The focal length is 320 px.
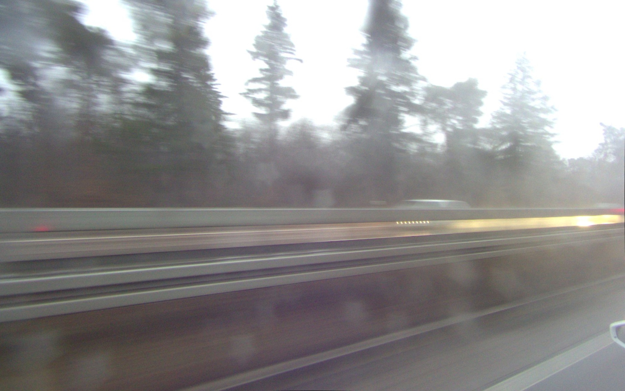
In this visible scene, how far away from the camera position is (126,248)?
11.1ft

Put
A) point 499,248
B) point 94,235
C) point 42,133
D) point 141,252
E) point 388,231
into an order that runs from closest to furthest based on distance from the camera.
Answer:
point 94,235, point 141,252, point 388,231, point 499,248, point 42,133

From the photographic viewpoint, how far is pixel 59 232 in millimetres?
2733

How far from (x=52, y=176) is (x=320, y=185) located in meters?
30.3

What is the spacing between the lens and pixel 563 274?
5.34 metres

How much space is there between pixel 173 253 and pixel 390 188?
136 feet

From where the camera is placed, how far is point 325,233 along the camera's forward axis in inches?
167

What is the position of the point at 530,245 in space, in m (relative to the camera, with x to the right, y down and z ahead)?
(4.19, 0.88, 6.22)

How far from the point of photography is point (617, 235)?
8287mm

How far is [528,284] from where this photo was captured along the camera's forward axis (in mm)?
4692

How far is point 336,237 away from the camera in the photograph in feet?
16.2

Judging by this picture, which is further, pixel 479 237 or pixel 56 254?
pixel 479 237

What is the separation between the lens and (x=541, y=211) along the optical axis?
22.9 feet

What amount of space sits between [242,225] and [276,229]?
42 cm

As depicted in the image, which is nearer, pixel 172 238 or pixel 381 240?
pixel 172 238

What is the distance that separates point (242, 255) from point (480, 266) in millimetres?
3572

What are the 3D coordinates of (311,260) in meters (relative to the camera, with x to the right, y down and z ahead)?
(-0.04, 0.70, 3.73)

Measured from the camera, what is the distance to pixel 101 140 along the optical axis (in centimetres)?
2207

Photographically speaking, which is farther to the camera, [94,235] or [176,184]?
[176,184]

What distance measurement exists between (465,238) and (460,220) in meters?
0.52

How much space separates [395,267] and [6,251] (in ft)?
13.3

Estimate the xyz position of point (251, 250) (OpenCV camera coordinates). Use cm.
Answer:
(-77, 61, 387)

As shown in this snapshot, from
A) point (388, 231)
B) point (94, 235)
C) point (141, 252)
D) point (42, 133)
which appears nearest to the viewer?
point (94, 235)
